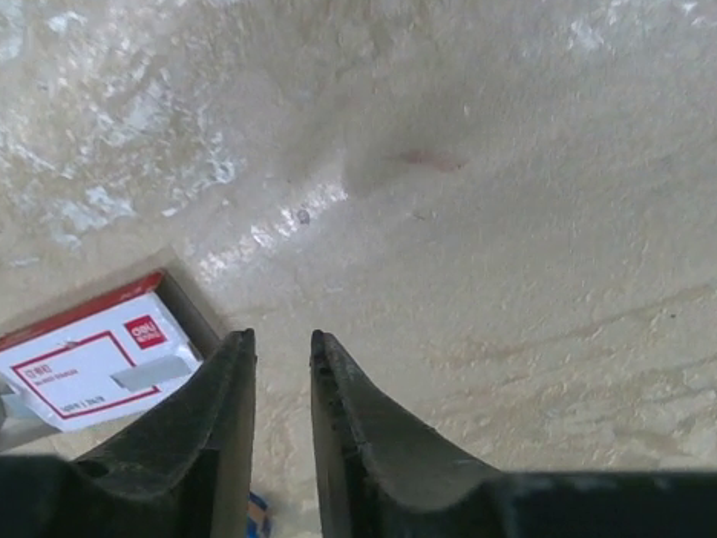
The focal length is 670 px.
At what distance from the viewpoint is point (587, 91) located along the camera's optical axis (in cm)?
15.3

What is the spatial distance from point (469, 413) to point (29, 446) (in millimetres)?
162

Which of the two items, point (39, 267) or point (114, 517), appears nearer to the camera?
point (114, 517)

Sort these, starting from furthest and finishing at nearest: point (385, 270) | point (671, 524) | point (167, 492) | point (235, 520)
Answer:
point (385, 270)
point (235, 520)
point (167, 492)
point (671, 524)

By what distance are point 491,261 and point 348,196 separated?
42mm

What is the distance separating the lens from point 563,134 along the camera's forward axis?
0.523 ft

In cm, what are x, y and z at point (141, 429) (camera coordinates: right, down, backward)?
(-3.0, 2.2, -8.8)

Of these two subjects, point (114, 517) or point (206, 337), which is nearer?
point (114, 517)

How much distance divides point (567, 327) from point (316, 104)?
0.308ft

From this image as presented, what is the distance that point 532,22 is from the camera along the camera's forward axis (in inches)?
5.72

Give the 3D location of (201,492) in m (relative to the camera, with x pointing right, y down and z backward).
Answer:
(-0.016, 0.023, -0.066)

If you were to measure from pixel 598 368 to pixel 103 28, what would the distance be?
0.162 meters

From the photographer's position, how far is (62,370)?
19.9cm

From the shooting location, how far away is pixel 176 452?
0.079 m

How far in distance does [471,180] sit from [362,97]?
3.4 centimetres

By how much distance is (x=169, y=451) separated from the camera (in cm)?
8.0

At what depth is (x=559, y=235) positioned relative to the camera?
0.175 metres

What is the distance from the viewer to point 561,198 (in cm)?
16.9

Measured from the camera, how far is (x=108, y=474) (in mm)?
69

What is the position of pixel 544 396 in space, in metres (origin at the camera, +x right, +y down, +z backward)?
(0.055, 0.038, -0.208)

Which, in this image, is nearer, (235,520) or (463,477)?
(463,477)

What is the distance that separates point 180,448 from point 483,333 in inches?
5.04

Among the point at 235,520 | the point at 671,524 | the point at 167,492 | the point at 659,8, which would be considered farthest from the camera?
the point at 659,8
